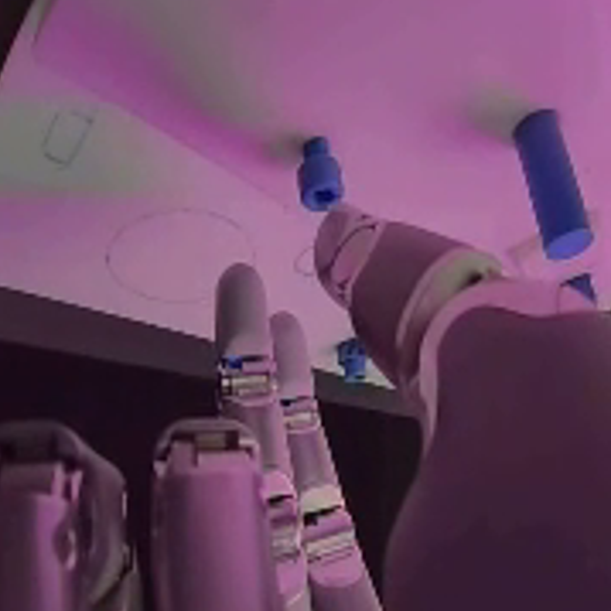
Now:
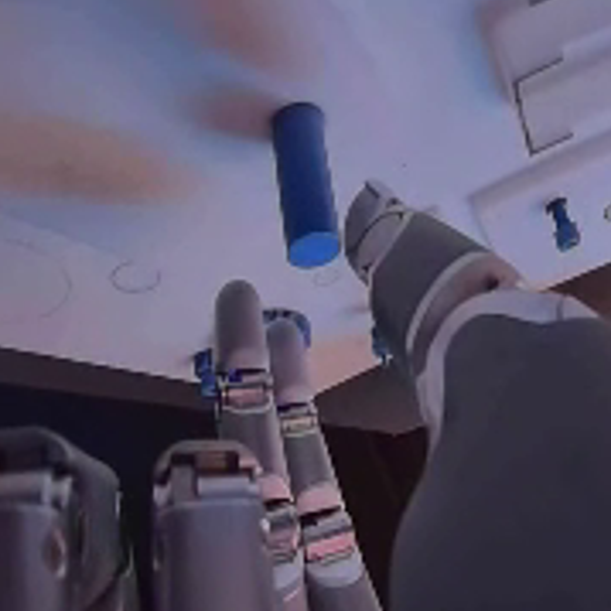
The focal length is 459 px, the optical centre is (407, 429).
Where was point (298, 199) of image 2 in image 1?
[551, 200]
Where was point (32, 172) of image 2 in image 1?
[259, 139]
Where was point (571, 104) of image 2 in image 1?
out of view
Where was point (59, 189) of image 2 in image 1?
[281, 161]
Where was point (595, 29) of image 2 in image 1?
out of view
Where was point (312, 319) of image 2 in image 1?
hidden
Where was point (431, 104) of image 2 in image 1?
out of view
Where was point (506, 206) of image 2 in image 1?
out of view
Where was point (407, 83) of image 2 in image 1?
out of view
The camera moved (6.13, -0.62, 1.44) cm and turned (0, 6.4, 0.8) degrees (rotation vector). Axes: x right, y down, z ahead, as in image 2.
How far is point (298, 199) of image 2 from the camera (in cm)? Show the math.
Same point in image 1: (551, 200)
Lens distortion: too large to triangulate
Estimated depth ≈ 11.9 cm
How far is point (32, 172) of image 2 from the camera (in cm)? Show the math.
Same point in image 1: (259, 139)
Lens distortion: too large to triangulate
Estimated depth ≈ 11.3 cm
